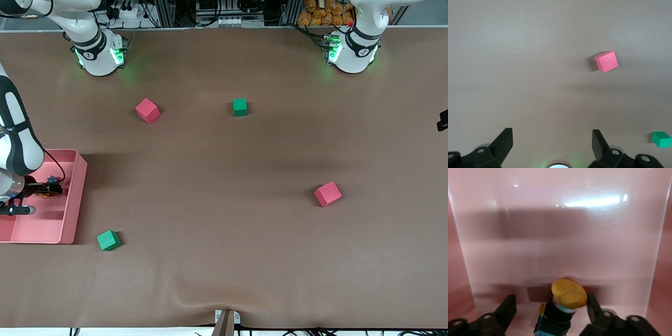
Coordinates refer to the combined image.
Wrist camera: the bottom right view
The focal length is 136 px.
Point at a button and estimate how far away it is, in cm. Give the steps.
Location: (568, 293)
Edges: (556, 280), (582, 306)
Span in the image = sqrt((582 - 556)^2 + (306 - 280)^2) = 37 px
Physical span: about 3.9 cm
Distance from the camera = focal length * physical span / span in the image = 136 * 3.9 / 37 = 14.3 cm
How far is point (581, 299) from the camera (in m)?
0.142
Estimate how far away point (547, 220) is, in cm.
13.7
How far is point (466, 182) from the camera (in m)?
0.133
